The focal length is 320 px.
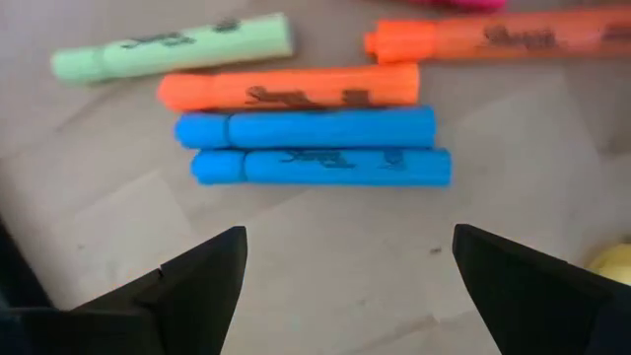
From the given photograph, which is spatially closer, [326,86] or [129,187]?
[326,86]

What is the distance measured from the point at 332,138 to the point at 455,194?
2.57 inches

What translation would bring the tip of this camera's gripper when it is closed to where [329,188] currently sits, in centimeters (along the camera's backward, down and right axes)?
(-5.1, -1.5, -0.4)

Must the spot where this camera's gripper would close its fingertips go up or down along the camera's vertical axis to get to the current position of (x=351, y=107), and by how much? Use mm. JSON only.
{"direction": "up", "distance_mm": 51}

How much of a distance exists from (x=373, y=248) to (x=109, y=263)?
0.155 metres

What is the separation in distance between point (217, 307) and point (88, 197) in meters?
0.146

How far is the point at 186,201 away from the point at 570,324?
0.165 m

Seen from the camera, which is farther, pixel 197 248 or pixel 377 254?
pixel 377 254

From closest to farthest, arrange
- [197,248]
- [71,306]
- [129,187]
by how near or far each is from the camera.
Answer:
1. [197,248]
2. [129,187]
3. [71,306]

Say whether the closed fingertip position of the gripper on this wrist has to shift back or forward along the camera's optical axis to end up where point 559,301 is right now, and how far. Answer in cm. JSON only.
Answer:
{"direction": "back", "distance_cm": 4.4}

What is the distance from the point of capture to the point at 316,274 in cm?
17.1

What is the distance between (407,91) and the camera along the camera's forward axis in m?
0.132

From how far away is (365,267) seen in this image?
166 millimetres

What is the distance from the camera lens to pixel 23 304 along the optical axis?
0.189m

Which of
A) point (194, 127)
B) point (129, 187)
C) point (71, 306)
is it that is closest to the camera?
point (194, 127)

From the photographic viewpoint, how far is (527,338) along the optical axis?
74mm

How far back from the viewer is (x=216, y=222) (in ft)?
0.569

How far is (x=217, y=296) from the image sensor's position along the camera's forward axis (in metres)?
0.084

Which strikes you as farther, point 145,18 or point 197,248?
point 145,18

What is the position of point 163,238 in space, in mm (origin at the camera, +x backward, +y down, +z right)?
(-180, 33, -88)

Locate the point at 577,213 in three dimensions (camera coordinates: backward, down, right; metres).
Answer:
(-0.145, 0.015, 0.119)

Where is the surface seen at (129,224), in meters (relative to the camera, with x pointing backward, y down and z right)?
(-0.181, 0.025, -0.108)

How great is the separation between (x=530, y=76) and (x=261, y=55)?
0.120 metres

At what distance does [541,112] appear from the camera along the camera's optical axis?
13.9 centimetres

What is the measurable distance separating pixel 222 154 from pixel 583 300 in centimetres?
13.8

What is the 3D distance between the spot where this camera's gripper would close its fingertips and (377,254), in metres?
0.061

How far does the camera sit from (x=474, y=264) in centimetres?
9.4
